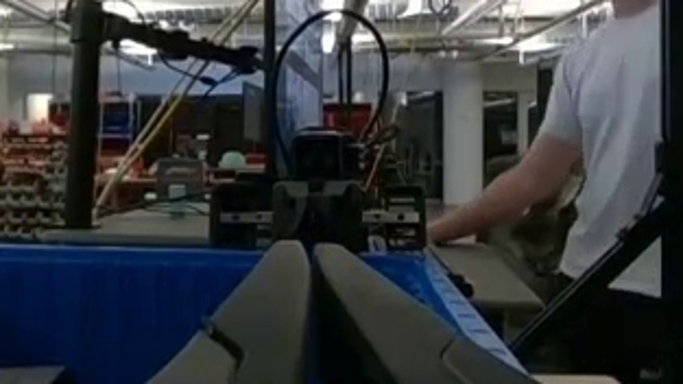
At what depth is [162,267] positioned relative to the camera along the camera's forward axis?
593mm

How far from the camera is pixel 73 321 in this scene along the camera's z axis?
23.37 inches

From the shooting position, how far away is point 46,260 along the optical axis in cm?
58.8

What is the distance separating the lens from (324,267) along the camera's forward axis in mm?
96

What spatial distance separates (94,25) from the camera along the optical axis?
3.616 feet

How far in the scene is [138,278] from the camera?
593 millimetres

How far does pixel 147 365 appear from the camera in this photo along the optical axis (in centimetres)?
59.8
